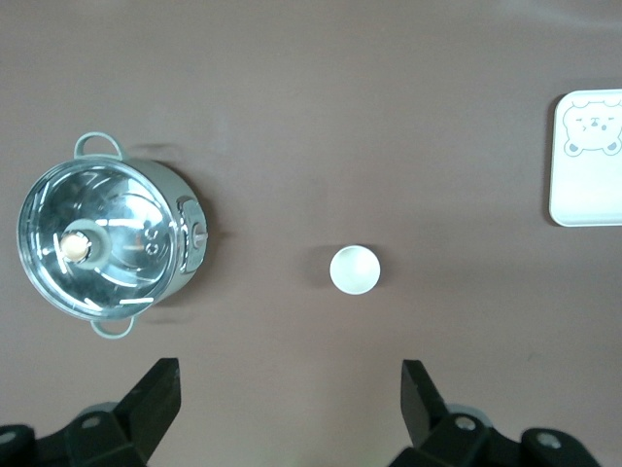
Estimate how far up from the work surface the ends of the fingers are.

51cm.

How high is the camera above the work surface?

66cm.

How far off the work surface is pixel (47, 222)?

12cm.

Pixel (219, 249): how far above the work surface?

0cm.

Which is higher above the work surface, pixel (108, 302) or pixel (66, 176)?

Pixel (66, 176).

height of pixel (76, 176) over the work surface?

12cm.

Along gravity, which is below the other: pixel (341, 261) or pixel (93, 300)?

Pixel (341, 261).

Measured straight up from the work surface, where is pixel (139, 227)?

7cm.

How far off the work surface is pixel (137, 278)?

8cm.

